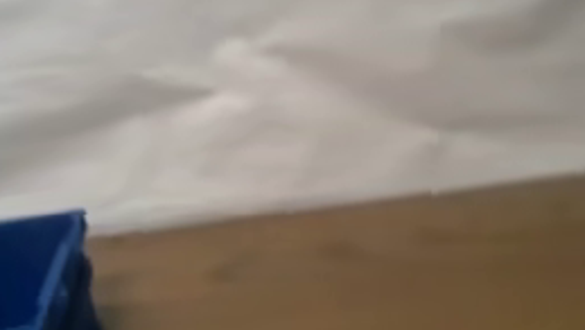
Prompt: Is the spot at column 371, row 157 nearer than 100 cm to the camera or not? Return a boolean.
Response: True

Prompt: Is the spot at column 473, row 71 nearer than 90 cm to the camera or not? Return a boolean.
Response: True

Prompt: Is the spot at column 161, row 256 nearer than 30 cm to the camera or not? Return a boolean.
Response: False

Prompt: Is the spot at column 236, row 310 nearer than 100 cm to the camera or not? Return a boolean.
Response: True

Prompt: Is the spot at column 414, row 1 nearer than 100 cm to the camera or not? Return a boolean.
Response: True

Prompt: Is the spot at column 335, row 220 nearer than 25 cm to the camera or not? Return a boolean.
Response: False

